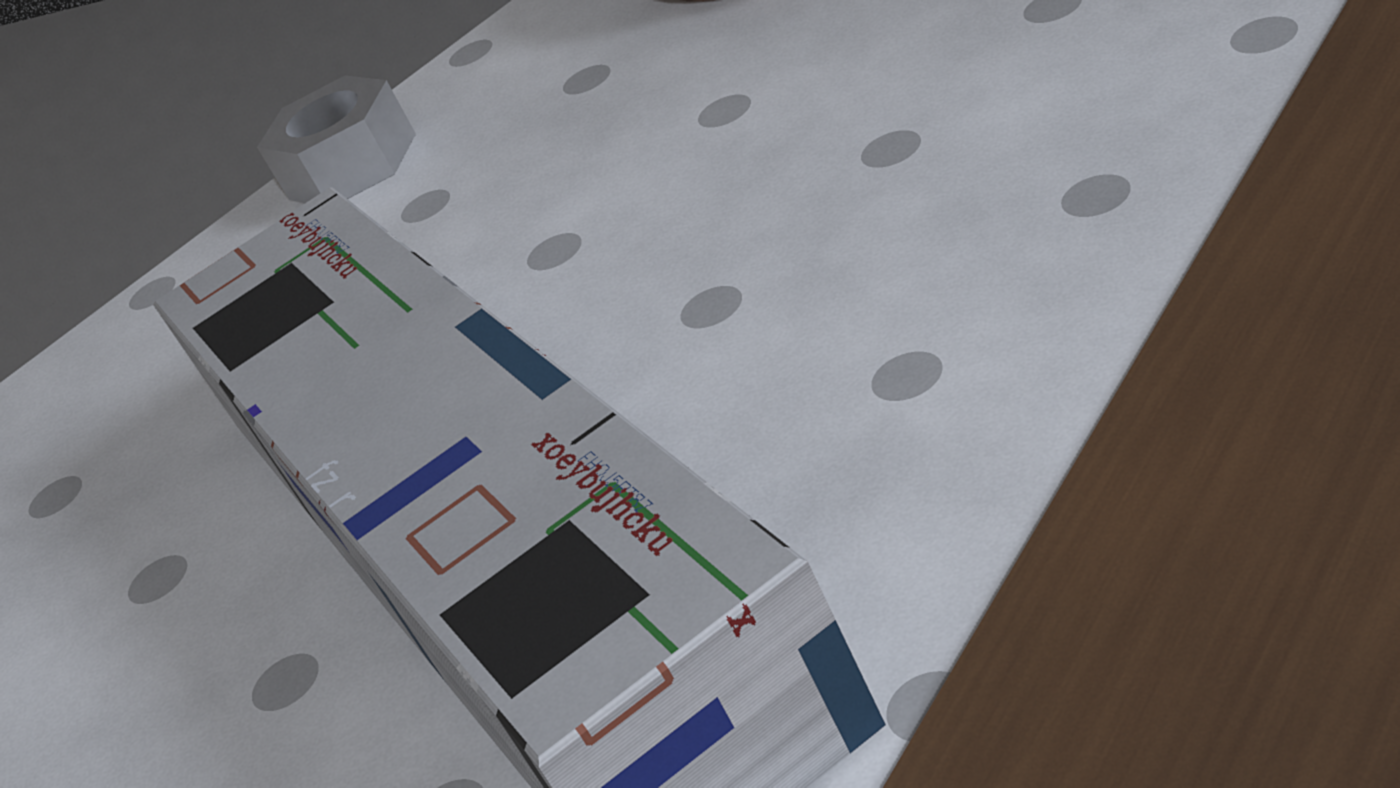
How far apart are the box at (521, 522) and the nut at (337, 139) in real space, point to point?
(A) 0.327 metres (B) 0.788 metres (C) 0.210 metres (D) 0.508 metres
=> (C) 0.210 metres
How far apart are pixel (369, 572) and pixel (452, 313) in real space, point to point?
(A) 0.054 metres (B) 0.089 metres
=> (A) 0.054 metres
How far apart are pixel (320, 459) and pixel (156, 479) in real space, point to point?
(A) 0.052 metres (B) 0.013 metres (C) 0.026 metres (D) 0.103 metres
=> (D) 0.103 metres
